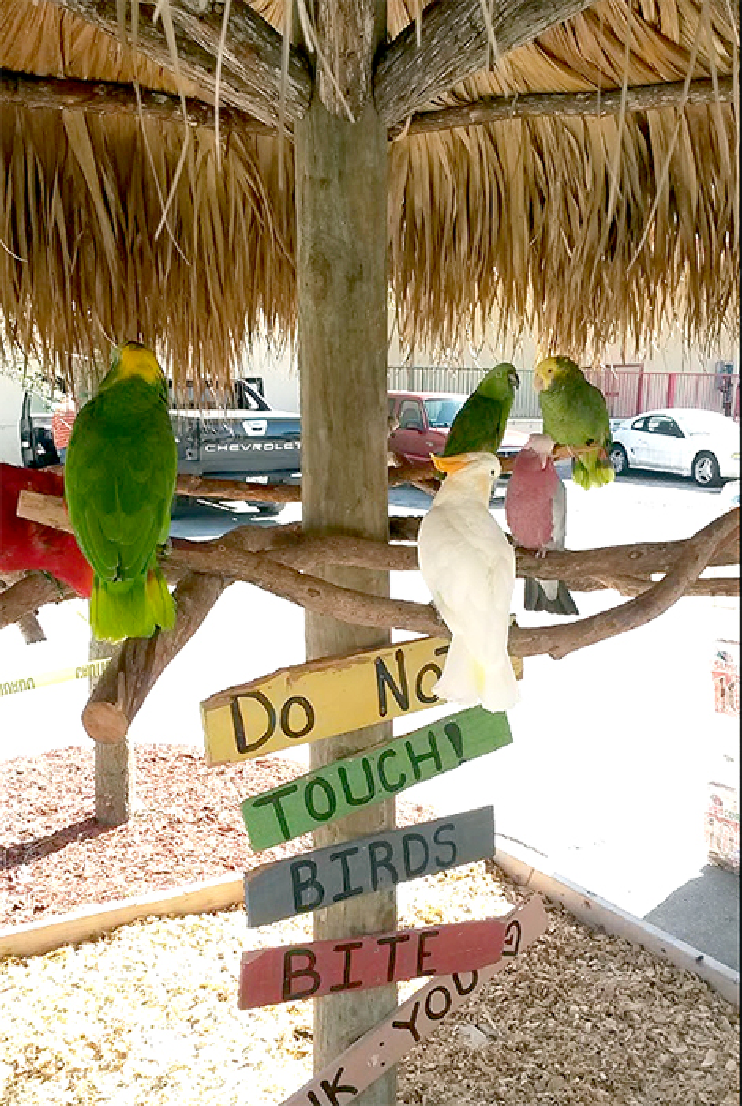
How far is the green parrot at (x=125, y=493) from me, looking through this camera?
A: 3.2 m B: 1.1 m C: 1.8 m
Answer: C
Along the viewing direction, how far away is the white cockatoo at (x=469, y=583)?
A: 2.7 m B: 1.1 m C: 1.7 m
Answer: C
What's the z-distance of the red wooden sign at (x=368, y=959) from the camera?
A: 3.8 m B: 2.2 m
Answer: B
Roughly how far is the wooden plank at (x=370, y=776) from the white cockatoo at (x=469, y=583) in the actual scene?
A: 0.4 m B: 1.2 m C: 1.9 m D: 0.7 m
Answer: A
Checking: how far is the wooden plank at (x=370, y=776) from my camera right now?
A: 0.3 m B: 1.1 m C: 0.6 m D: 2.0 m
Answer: D
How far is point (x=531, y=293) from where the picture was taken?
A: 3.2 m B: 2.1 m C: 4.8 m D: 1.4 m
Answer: A
